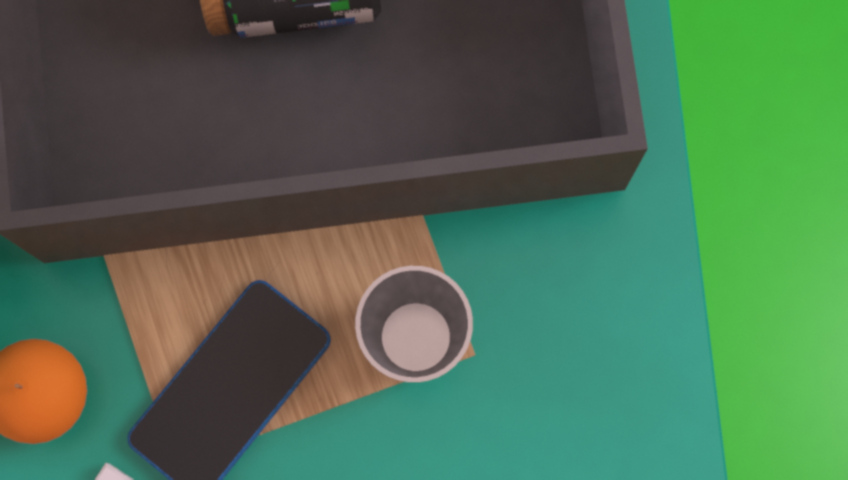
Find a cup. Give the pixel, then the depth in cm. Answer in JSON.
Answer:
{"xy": [414, 323], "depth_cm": 105.0}

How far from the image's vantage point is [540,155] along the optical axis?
95.4 centimetres

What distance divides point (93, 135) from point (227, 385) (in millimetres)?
199

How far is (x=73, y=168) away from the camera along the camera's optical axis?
1075 mm

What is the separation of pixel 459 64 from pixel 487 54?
0.068ft

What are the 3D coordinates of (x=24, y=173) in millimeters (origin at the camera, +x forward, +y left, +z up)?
(998, 255, 42)

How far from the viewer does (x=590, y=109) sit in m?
1.079

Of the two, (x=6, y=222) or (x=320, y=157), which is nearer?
(x=6, y=222)

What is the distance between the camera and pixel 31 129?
3.390 feet

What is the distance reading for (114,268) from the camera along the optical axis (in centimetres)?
106.3

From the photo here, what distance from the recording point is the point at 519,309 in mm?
1058

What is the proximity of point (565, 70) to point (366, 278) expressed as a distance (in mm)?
200

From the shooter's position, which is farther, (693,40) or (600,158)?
(693,40)

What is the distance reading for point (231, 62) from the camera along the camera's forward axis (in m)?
1.088

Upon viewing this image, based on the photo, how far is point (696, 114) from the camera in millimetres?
2001

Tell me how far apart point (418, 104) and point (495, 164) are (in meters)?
0.145

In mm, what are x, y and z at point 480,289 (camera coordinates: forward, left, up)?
(1060, -38, -34)

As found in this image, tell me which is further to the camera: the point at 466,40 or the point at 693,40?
the point at 693,40
